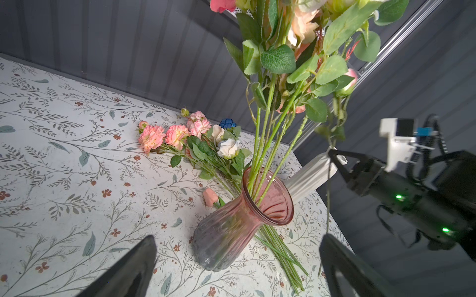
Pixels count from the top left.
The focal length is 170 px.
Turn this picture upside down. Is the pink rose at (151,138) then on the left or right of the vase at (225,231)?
right
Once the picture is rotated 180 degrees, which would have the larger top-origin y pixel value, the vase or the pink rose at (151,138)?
the pink rose
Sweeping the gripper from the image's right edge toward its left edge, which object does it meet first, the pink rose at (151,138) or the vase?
the vase
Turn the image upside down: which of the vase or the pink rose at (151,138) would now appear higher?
the vase
